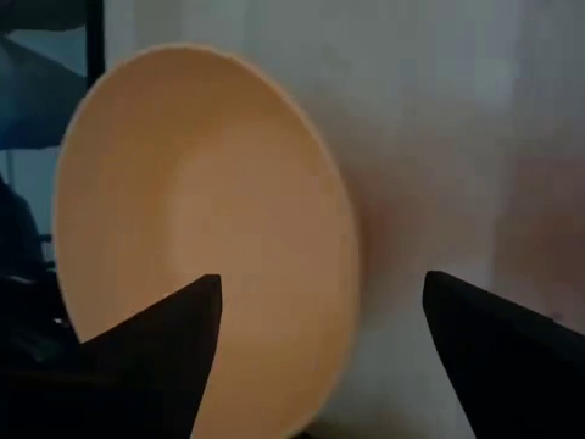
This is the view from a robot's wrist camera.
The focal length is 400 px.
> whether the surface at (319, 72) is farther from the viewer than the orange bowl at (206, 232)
Nope.
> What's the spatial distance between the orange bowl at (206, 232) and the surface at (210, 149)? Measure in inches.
1.8 in.
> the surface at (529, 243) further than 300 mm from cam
Nope.
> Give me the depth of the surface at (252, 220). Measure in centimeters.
20.5 cm.
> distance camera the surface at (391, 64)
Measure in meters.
0.168 m.
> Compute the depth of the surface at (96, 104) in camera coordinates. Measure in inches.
6.7 in.
